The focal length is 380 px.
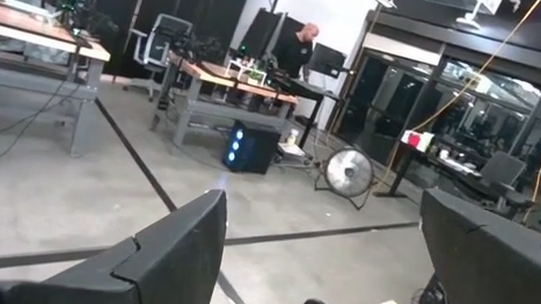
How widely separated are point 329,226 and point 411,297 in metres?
0.946

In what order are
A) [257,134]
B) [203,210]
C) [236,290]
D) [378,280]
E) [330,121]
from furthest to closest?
1. [330,121]
2. [257,134]
3. [378,280]
4. [236,290]
5. [203,210]

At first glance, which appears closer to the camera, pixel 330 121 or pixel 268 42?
pixel 268 42

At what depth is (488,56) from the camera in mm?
4557

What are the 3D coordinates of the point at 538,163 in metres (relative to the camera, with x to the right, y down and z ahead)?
(3.110, 0.129, 4.152)

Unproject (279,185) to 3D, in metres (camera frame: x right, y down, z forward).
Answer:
(0.105, 0.351, 4.030)

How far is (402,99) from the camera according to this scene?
514.0cm

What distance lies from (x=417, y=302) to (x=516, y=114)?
9.509 feet

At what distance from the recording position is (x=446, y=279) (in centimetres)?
9.0

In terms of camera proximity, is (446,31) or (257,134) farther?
(446,31)

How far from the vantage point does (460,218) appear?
0.083 metres

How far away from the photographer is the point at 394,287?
286.6cm

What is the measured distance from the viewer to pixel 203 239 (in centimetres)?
8.8

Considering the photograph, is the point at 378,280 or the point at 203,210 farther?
the point at 378,280

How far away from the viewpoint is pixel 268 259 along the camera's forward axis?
8.618 feet

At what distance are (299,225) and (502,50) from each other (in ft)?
11.339

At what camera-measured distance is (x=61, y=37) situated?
2.376m

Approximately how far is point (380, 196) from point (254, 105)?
2.173 meters

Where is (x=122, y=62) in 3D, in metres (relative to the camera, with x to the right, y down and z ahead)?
(-1.730, -1.053, 4.458)

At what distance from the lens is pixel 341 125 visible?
18.992 feet

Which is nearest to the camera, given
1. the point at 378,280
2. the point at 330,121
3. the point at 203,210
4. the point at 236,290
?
the point at 203,210

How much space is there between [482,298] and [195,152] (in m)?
3.995

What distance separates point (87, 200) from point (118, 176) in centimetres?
43.8
